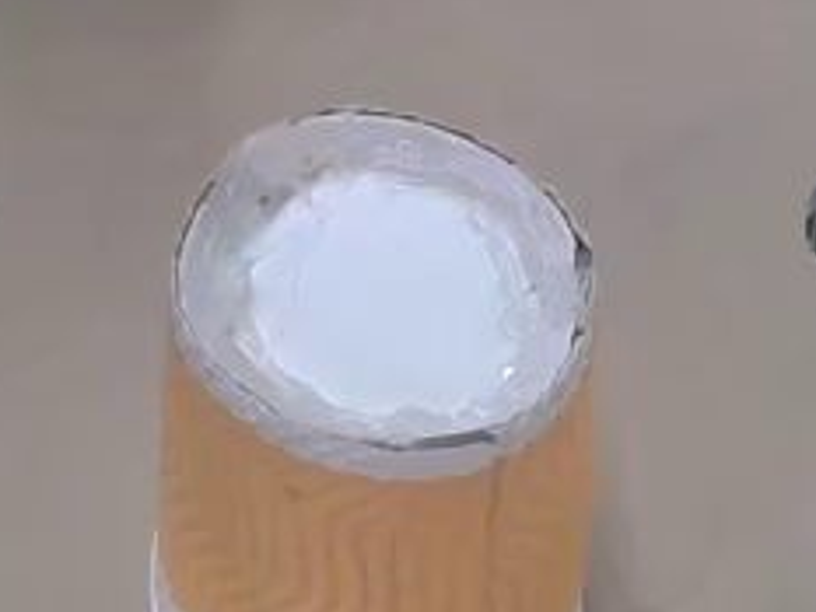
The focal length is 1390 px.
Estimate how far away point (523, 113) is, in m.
0.31
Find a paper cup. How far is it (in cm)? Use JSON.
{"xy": [376, 382], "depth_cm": 16.9}
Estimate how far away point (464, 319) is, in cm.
17.3
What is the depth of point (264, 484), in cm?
17.9
